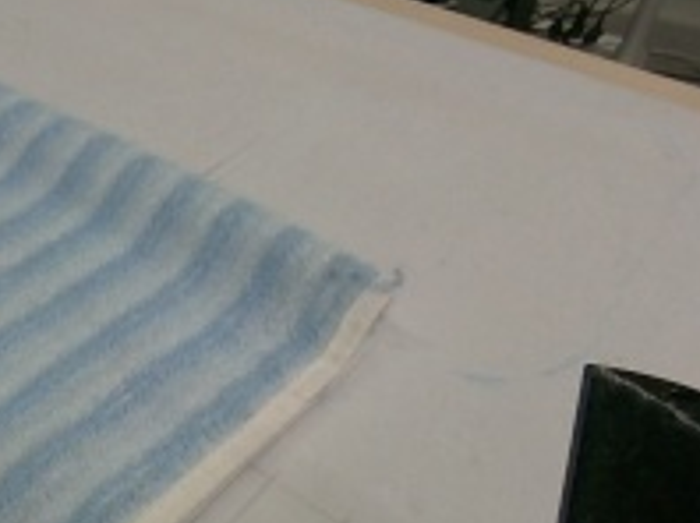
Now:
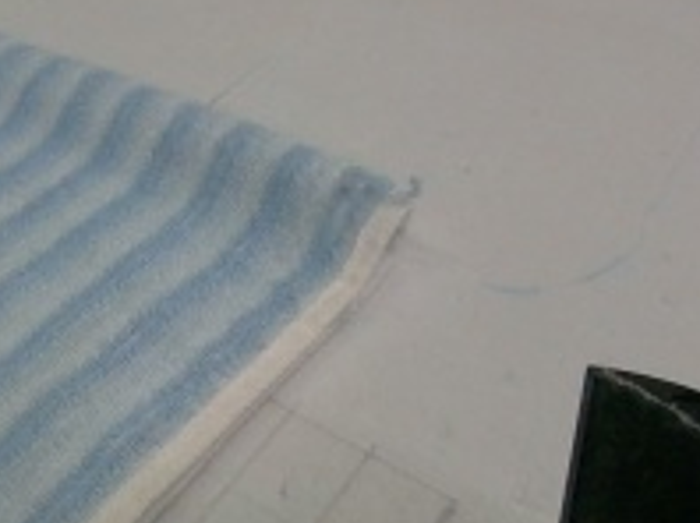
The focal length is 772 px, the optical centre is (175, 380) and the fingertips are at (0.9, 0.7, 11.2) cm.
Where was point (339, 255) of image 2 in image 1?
[323, 334]
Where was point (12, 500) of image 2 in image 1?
out of view
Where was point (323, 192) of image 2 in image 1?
[312, 273]
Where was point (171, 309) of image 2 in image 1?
[163, 371]
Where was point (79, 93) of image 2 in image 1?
[83, 154]
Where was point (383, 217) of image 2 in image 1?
[367, 302]
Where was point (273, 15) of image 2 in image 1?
[269, 99]
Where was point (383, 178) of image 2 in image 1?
[369, 266]
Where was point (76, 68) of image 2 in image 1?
[81, 130]
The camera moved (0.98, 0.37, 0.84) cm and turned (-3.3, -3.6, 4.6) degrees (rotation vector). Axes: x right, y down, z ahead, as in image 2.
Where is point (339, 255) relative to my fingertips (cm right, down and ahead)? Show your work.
In image 1: (323, 334)
Lens distortion: small
With the camera's turn undone = (323, 334) rotated by (3.3, 3.6, -4.6) degrees = (369, 274)
Shift in x = 369 - 339 = 30 px
Pixels from centre = 369 - 175 = 194 px
Depth = (focal length * move right - pixels from centre * move ahead) / shift = (772 * 0.98 - 194 * 0.84) / 30 = (756.56 - 162.96) / 30 = 593.6 / 30 = 19.8 cm
Right of the camera = (x - centre x) * depth / focal length = (339 - 175) * 19.8 / 772 = 4.2 cm
Down from the camera = (y - centre y) * depth / focal length = (255 - 380) * 19.8 / 772 = -3.2 cm
From the fingertips = (right, down, depth) - fingertips = (4.2, -3.2, 19.8) - (0.9, 0.7, 11.2) = (3.3, -3.9, 8.6) cm
Would the fingertips close on that exact spot? no
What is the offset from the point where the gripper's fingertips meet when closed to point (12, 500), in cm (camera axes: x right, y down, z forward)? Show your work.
In image 1: out of view, so can't triangulate
Estimated depth ≈ 16.3 cm
Right of the camera = (x - centre x) * depth / focal length = (12 - 175) * 16.3 / 772 = -3.4 cm
Down from the camera = (y - centre y) * depth / focal length = (500 - 380) * 16.3 / 772 = 2.5 cm
From the fingertips = (right, down, depth) - fingertips = (-3.4, 2.5, 16.3) - (0.9, 0.7, 11.2) = (-4.3, 1.8, 5.1) cm
Would the fingertips close on that exact spot? no
